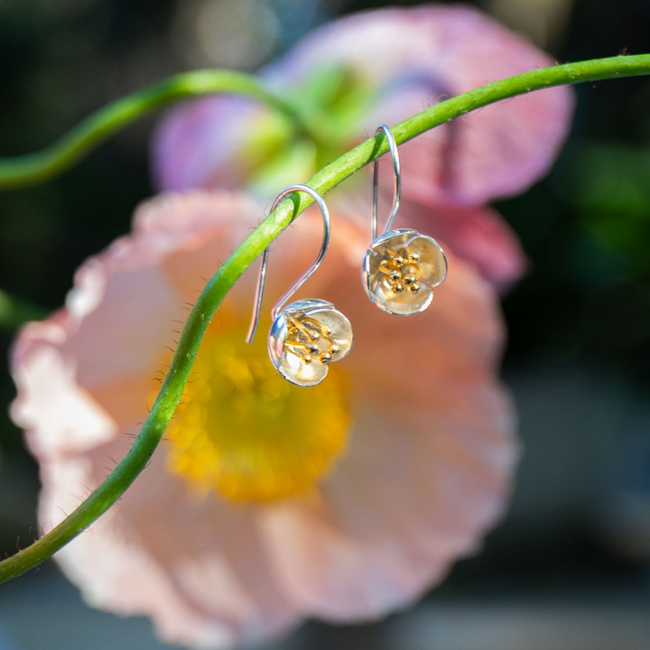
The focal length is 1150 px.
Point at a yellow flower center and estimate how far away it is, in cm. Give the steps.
Position in the image: (255, 425)
Edge pixels: (177, 409), (345, 445)
Size in pixels = sqrt((345 - 177)**2 + (445 - 409)**2) = 172 px
Physical size ~ 3.1 cm
Depth = focal length * physical size / size in pixels = 1150 * 3.1 / 172 = 20.7 cm
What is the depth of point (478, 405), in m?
0.195
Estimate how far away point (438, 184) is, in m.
0.188
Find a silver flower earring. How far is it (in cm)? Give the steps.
Position in the image: (302, 319)
Edge pixels: (299, 185), (306, 385)
Size in pixels = sqrt((306 - 299)**2 + (385 - 185)**2) = 200 px
Physical size ~ 2.3 cm
Depth = focal length * physical size / size in pixels = 1150 * 2.3 / 200 = 13.2 cm
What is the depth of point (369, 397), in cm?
21.0
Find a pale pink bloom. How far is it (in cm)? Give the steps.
Position in the image: (392, 95)
Edge pixels: (168, 120), (565, 127)
Size in pixels = sqrt((565 - 168)**2 + (127 - 120)**2) = 397 px
Physical size ~ 6.8 cm
Depth = focal length * physical size / size in pixels = 1150 * 6.8 / 397 = 19.7 cm
